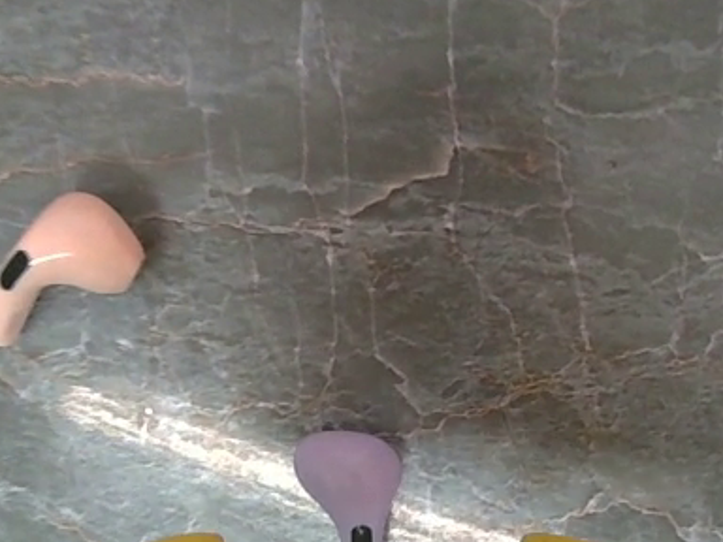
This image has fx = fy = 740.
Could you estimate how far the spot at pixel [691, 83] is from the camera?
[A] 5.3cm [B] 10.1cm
[B]
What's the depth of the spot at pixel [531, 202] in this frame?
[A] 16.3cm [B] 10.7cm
[B]
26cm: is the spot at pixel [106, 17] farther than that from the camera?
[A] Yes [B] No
[B]
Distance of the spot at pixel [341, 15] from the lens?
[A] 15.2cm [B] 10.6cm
[B]
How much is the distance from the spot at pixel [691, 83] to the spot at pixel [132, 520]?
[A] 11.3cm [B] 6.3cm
[A]
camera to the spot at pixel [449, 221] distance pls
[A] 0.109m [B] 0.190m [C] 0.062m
[A]
